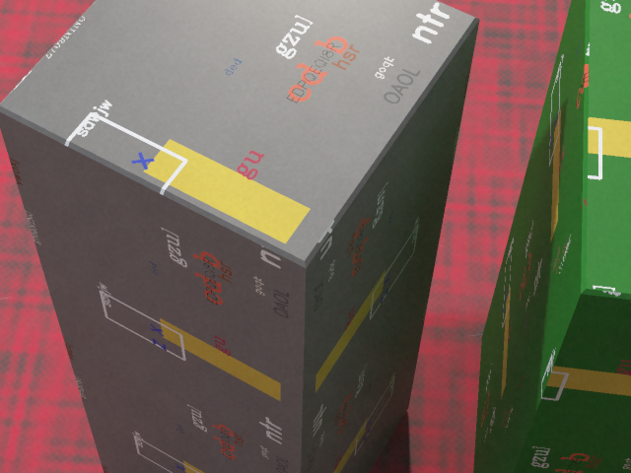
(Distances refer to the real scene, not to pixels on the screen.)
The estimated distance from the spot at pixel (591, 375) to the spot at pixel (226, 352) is 3.1 inches.
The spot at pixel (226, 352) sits 11.2 inches from the camera.
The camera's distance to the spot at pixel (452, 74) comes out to 10.6 inches.
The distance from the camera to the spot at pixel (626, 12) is 10.9 inches.
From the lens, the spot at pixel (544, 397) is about 10.8 inches away.
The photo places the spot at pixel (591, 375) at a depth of 10.4 inches.
